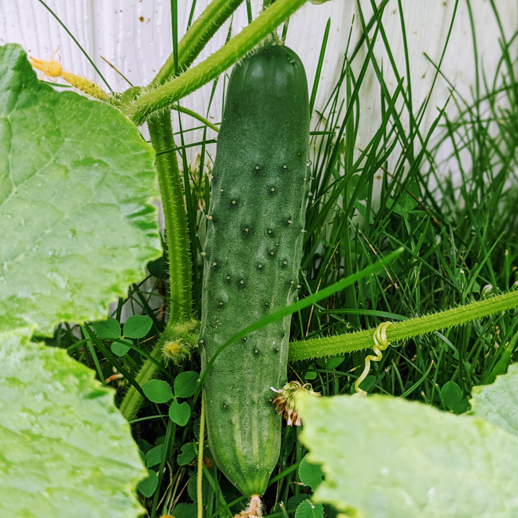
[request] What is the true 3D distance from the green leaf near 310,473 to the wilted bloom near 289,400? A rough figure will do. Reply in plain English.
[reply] A string stretched from the green leaf near 310,473 to the wilted bloom near 289,400 would measure 0.03 meters.
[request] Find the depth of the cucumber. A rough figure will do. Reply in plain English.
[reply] In this image, the depth of the cucumber is roughly 0.36 meters.
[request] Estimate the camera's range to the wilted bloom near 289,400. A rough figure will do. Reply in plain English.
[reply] The wilted bloom near 289,400 has a depth from the camera of 0.36 meters.
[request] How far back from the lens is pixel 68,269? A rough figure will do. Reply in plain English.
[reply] The camera sees pixel 68,269 at a depth of 0.30 meters.
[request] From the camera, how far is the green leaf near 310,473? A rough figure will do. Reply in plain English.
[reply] The camera sees the green leaf near 310,473 at a depth of 0.34 meters.
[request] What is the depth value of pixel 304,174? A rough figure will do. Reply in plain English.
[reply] Seen from the camera, pixel 304,174 lies at a depth of 0.35 meters.
